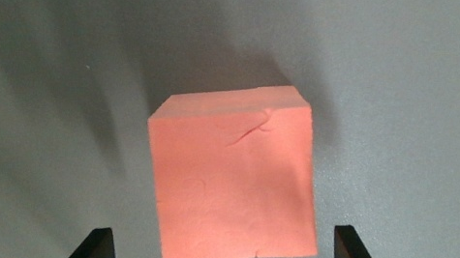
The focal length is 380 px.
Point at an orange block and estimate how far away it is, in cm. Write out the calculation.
Location: (231, 151)
Endpoints: (155, 181), (311, 169)
Apparent span = √((311 − 155)² + (181 − 169)²) = 156 px
Real span ≈ 6.0 cm
Depth = focal length × real span ÷ apparent span = 380 × 6.0 ÷ 156 = 14.6 cm
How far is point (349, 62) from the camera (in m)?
0.18
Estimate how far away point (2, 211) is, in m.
0.20
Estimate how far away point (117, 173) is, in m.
0.20
